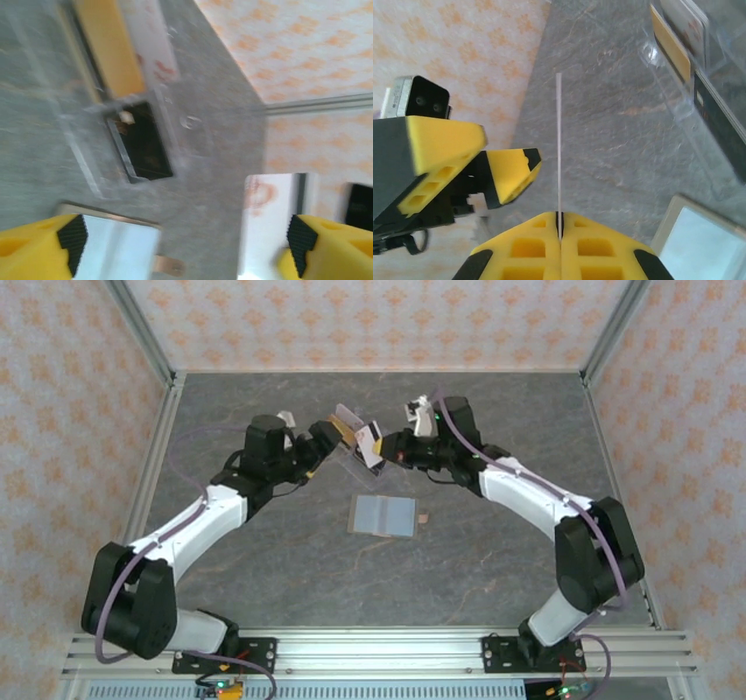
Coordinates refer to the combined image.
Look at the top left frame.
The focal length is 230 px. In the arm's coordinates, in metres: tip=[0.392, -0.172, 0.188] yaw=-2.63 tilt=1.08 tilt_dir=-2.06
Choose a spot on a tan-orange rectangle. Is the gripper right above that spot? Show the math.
Tan-orange rectangle: pixel (111, 49)
Where the gripper would land: (13, 190)
Error right in the picture ≈ 0.053 m
Error up in the picture ≈ 0.124 m
Picture right, in the arm's axes = (cos(yaw), sin(yaw)) = (cos(-2.63), sin(-2.63)) = (-0.872, -0.490)
Picture up, in the arm's axes = (-sin(yaw), cos(yaw)) = (0.490, -0.872)
Move = error right × picture right + error up × picture up = 0.053 × (-0.872, -0.490) + 0.124 × (0.490, -0.872) = (0.015, -0.134) m
Target = tip + move = (0.392, -0.172) + (0.015, -0.134) = (0.407, -0.306) m
Distance to move = √(0.015² + (-0.134)²) = 0.135 m
Lined up (within 0.02 m)? 0.135 ≥ 0.02, so no
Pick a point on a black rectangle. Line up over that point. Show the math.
Black rectangle: pixel (143, 143)
Where the gripper would land: (13, 190)
Error right in the picture ≈ 0.094 m
Error up in the picture ≈ 0.040 m
Picture right, in the arm's axes = (cos(yaw), sin(yaw)) = (cos(-2.63), sin(-2.63)) = (-0.872, -0.490)
Picture up, in the arm's axes = (-sin(yaw), cos(yaw)) = (0.490, -0.872)
Move = error right × picture right + error up × picture up = 0.094 × (-0.872, -0.490) + 0.040 × (0.490, -0.872) = (-0.062, -0.081) m
Target = tip + move = (0.392, -0.172) + (-0.062, -0.081) = (0.330, -0.253) m
Distance to move = √((-0.062)² + (-0.081)²) = 0.102 m
Lined up already (within 0.02 m)? 0.102 ≥ 0.02, so no
